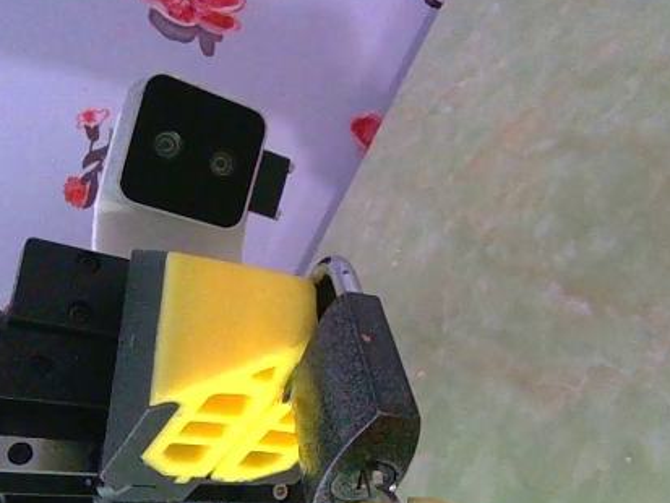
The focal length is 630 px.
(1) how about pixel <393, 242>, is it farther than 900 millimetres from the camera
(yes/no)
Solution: no
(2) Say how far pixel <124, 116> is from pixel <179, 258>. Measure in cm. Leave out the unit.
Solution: 7.9
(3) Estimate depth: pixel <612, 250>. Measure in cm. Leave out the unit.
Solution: 28.0
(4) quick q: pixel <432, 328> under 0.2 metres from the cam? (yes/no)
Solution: no
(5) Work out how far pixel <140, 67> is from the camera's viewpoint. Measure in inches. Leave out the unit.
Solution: 26.3
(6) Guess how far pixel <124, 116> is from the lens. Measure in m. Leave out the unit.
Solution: 0.201
